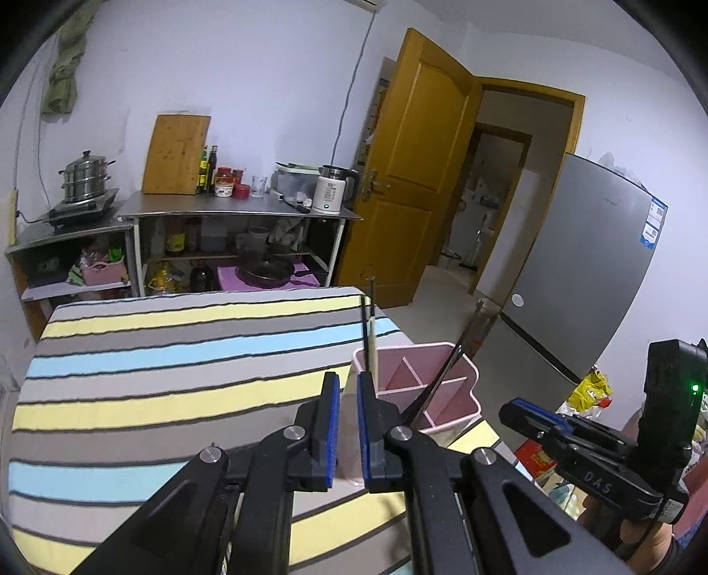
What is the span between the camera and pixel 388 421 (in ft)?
0.290

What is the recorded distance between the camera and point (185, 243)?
4.129 feet

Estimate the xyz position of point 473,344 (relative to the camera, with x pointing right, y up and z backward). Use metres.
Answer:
(0.959, -0.276, -1.960)

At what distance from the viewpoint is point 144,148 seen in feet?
3.019

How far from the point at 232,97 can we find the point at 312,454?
1.647 m

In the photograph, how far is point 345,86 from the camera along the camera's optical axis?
1.282m

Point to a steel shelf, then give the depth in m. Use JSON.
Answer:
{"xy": [239, 212], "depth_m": 1.035}

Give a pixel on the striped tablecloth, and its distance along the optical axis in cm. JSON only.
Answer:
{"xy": [176, 367], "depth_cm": 34.5}

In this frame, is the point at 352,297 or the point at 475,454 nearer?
the point at 475,454

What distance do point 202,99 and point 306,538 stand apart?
5.592ft

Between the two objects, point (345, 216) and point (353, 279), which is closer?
point (345, 216)

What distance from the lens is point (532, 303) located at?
3.069 ft

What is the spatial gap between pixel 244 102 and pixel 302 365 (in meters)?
1.474

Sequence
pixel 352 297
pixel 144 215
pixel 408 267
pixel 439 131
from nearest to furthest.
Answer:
pixel 352 297, pixel 144 215, pixel 439 131, pixel 408 267

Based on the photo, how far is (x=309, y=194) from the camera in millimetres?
1382

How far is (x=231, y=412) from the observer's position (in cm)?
31.7

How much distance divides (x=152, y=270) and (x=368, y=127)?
1.617 metres

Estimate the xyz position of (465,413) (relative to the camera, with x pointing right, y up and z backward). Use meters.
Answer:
(0.145, -0.132, -0.302)

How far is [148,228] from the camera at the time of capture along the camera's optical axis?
1038 millimetres

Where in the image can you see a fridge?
[588, 283]
